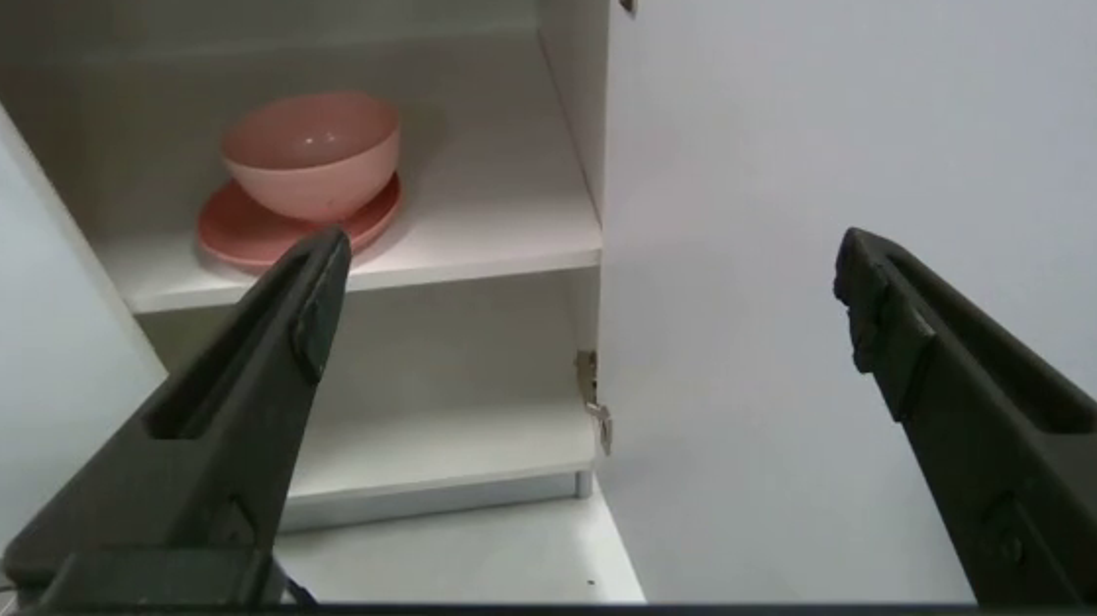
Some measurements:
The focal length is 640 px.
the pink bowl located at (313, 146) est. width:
13.8 cm
